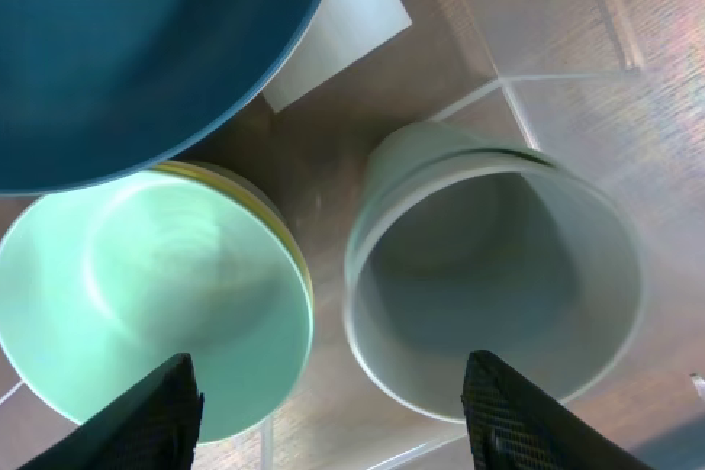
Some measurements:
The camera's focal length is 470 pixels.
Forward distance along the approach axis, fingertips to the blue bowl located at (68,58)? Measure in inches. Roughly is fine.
4 inches.
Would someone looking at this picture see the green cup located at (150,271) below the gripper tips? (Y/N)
N.
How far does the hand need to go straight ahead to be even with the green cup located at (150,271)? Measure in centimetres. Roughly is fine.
11 centimetres.
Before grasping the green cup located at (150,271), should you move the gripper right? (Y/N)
N.
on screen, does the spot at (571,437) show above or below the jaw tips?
Below.
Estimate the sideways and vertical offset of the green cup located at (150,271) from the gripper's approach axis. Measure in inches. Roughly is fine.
Left 3 inches, then down 2 inches.
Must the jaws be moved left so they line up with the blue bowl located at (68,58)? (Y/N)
Y.
